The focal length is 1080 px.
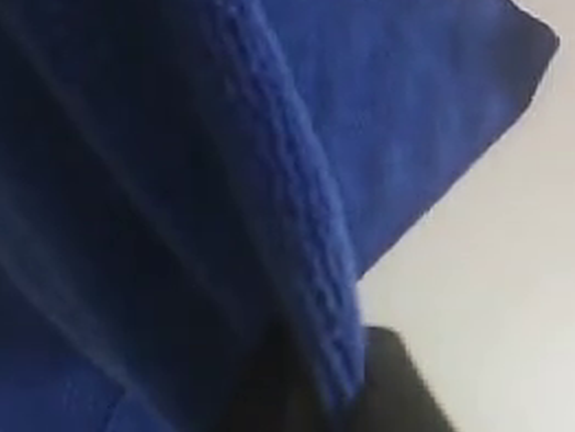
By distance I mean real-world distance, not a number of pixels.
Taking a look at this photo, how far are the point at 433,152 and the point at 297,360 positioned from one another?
348mm

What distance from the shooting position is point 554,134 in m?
0.47

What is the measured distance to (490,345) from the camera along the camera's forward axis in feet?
1.42

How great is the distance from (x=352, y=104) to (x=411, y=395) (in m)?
0.34

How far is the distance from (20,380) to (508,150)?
22.4cm

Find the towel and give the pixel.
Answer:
[20,82]

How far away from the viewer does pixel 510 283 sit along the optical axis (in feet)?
1.46

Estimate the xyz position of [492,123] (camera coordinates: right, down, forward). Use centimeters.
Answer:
(8.8, -4.0, 46.1)

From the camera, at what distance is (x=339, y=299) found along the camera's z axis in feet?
0.35

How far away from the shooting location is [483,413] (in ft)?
1.39

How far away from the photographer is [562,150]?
472 mm

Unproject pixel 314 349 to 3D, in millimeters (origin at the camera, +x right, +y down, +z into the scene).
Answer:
(3, 13, 107)

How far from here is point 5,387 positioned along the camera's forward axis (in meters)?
0.35

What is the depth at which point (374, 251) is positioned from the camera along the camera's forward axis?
0.43 metres
